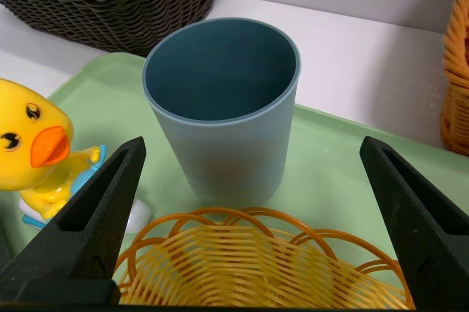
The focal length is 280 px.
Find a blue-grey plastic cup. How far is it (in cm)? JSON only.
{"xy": [223, 108], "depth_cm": 18.7}
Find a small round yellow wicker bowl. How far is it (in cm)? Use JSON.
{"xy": [251, 264], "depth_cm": 15.1}
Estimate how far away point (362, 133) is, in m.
0.219
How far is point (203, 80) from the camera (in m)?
0.166
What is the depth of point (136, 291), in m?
0.136
